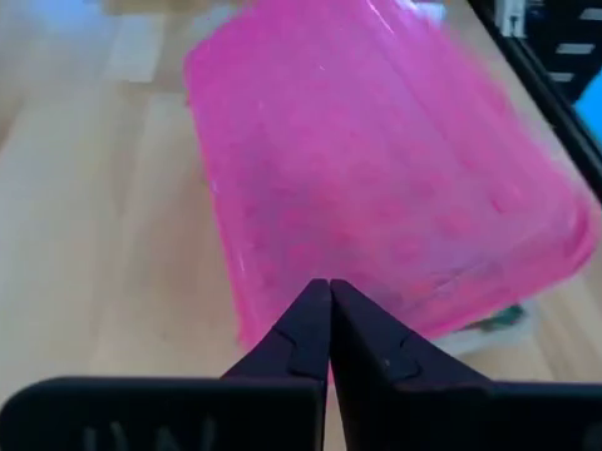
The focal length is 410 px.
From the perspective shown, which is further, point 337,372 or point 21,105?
point 21,105

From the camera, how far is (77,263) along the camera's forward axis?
0.752ft

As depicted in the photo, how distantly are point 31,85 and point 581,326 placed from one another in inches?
16.63

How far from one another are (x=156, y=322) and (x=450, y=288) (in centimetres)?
14.9

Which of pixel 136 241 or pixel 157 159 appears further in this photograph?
pixel 157 159

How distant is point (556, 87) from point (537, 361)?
0.271 m

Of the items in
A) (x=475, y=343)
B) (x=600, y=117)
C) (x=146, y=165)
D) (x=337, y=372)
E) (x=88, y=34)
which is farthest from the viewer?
(x=600, y=117)

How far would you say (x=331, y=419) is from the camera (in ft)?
0.626

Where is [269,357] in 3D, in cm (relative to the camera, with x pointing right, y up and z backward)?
(-0.5, -2.1, -6.4)

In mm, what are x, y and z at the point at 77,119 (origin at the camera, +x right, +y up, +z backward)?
(-168, 80, -301)

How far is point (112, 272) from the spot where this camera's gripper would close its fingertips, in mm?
165

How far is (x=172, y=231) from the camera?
248 millimetres

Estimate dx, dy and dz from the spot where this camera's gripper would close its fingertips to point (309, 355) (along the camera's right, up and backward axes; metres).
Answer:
(-0.007, 0.000, 0.045)

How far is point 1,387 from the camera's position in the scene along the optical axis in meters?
0.187

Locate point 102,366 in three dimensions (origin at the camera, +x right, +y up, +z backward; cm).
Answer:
(-9.8, -7.0, -19.7)

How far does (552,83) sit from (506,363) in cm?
28.2

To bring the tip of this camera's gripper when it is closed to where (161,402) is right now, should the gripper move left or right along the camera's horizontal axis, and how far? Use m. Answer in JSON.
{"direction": "left", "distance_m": 0.020}

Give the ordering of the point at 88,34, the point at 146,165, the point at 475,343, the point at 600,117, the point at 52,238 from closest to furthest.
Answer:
the point at 475,343, the point at 52,238, the point at 146,165, the point at 88,34, the point at 600,117

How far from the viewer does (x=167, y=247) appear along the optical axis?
9.49 inches

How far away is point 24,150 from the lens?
0.912 feet

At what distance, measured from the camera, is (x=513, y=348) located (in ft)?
0.723

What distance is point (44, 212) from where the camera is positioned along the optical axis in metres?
0.249

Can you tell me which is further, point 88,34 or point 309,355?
point 88,34

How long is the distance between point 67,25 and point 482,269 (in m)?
0.417

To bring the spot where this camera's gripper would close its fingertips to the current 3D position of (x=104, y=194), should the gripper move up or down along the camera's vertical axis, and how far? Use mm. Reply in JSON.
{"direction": "up", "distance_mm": 40}

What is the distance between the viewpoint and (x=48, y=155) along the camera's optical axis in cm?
27.7
